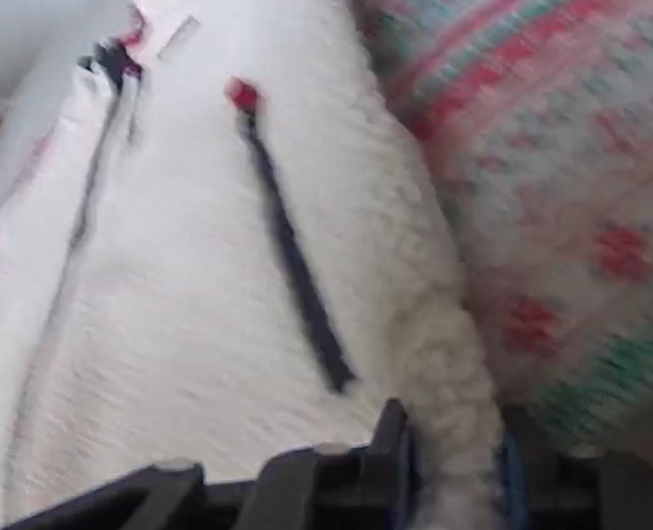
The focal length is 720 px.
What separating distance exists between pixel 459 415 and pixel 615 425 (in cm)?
3.8

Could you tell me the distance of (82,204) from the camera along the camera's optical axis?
522 millimetres

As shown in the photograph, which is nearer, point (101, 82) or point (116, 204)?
point (116, 204)

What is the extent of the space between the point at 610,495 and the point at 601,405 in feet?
0.208

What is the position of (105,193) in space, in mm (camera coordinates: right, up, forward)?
(-151, 47, 473)

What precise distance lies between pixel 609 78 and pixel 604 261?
0.058 metres

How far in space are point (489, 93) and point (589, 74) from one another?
0.128 feet

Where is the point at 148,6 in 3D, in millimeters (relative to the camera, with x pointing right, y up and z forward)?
(-174, 239, 631)

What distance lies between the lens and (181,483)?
0.297 feet

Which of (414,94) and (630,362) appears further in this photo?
(414,94)

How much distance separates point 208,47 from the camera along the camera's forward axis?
0.436 m

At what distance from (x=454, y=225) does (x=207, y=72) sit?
0.258 metres

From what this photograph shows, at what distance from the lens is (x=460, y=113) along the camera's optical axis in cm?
22.4

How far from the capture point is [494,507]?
11.2cm

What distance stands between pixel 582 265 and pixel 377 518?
0.301ft

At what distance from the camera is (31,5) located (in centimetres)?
233.6

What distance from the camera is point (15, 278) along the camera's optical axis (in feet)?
1.950

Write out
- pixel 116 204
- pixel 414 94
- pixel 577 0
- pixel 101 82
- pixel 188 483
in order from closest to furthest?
pixel 188 483
pixel 577 0
pixel 414 94
pixel 116 204
pixel 101 82

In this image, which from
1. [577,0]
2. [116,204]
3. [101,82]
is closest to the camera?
[577,0]

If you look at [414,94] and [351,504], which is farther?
[414,94]

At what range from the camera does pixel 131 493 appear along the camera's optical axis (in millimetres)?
89

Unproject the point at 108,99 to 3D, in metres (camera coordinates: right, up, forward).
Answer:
(-0.206, 0.150, 0.636)

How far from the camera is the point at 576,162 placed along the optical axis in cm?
17.5
